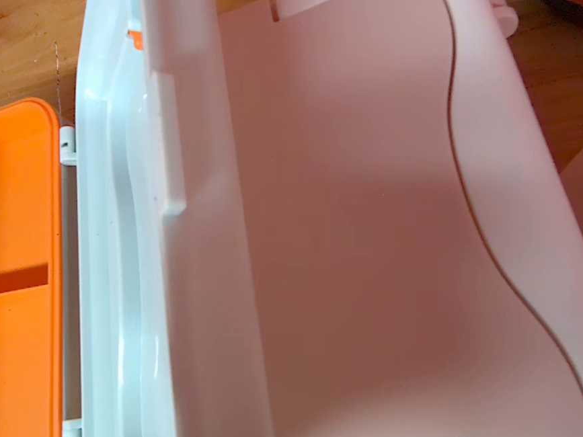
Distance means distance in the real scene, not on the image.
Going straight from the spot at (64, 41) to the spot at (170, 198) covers 0.431 m.
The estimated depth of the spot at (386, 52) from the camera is 0.181 m.
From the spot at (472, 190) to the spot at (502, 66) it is 0.043 m.
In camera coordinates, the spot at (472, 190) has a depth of 0.163 m.
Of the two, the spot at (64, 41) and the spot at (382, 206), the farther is the spot at (64, 41).
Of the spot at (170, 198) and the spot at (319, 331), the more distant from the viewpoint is the spot at (319, 331).
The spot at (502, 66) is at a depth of 0.169 m.
